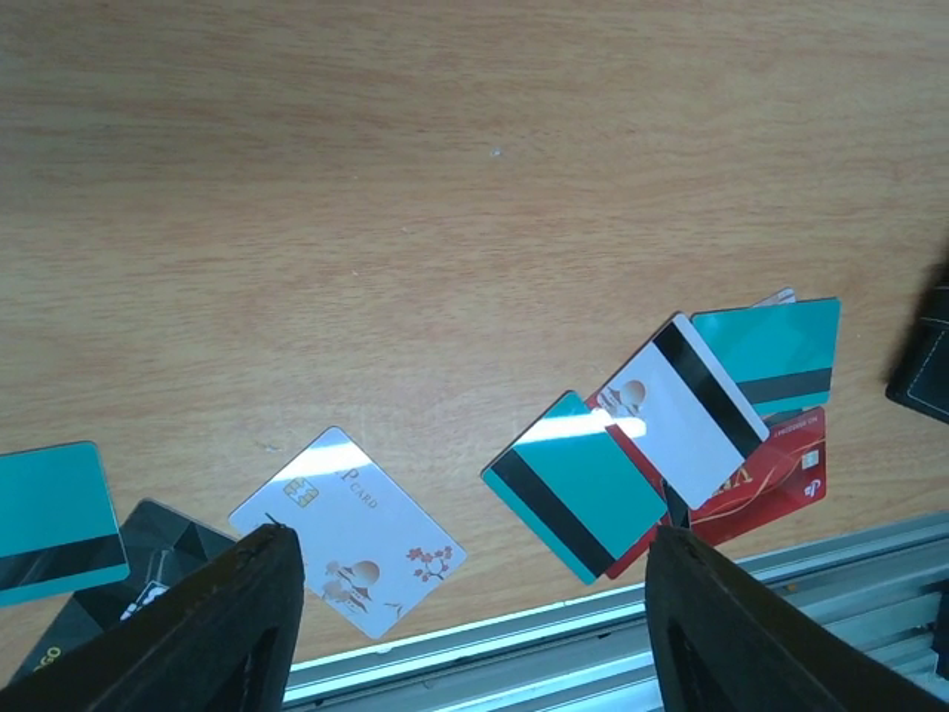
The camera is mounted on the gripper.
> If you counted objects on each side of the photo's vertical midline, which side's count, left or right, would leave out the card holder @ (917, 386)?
left
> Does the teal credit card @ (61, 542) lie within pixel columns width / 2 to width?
no
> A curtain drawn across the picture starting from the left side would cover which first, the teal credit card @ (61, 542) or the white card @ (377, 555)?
the teal credit card
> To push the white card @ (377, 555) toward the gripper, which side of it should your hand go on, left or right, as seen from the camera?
left
